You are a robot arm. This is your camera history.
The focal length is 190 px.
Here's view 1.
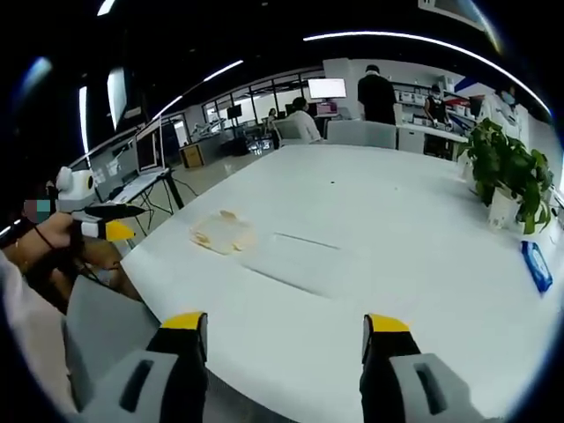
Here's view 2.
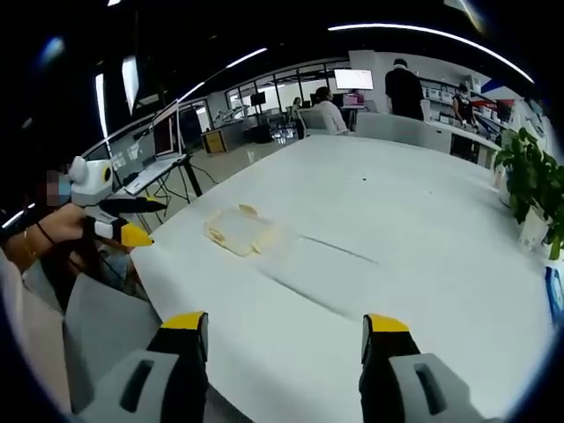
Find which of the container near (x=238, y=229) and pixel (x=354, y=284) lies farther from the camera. The container near (x=238, y=229).
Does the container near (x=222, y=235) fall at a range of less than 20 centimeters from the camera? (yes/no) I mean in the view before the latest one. No.
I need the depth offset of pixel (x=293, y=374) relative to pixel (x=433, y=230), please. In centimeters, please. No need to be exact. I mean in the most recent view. -13 centimeters.
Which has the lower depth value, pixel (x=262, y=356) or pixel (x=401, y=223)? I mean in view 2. Pixel (x=262, y=356).
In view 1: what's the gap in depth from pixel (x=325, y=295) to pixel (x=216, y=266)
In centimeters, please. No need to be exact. 9 centimeters.
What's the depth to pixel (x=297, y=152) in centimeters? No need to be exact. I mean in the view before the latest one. 100 centimeters.
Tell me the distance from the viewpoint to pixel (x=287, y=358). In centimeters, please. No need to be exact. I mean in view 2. 19 centimeters.
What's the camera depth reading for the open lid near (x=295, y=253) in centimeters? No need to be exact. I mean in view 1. 36 centimeters.
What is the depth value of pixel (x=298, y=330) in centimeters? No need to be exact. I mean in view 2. 22 centimeters.
